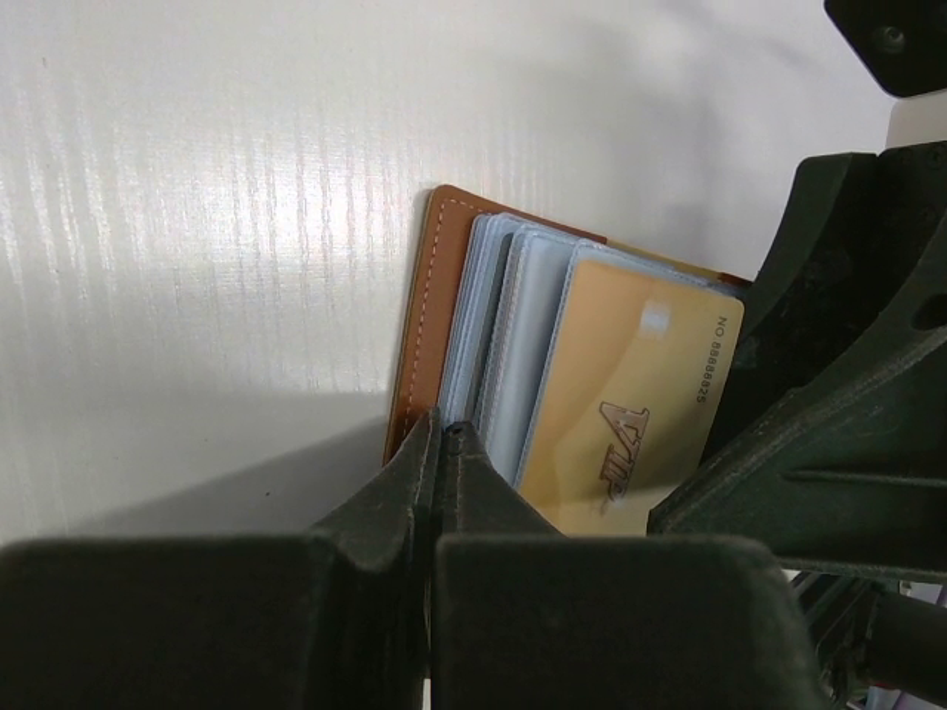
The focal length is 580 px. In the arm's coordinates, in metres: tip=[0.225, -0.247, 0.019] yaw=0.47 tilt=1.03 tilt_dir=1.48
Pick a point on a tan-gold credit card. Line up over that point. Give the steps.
Tan-gold credit card: at (642, 348)
Spot straight below the gripper: (428, 430)
Error right in the picture: about 0.046 m
Error up in the picture: about 0.022 m
Picture right, in the arm's axes = (cos(yaw), sin(yaw)) = (cos(0.47), sin(0.47)) = (0.892, 0.453)
Picture up, in the arm's axes = (-sin(yaw), cos(yaw)) = (-0.453, 0.892)
Move = error right * picture right + error up * picture up = 0.046 * (0.892, 0.453) + 0.022 * (-0.453, 0.892) = (0.031, 0.040) m
Target = tip + move = (0.225, -0.247) + (0.031, 0.040) = (0.256, -0.207) m
Distance to move = sqrt(0.031^2 + 0.040^2) = 0.051 m
Already lined up (within 0.02 m)? 0.051 >= 0.02, so no
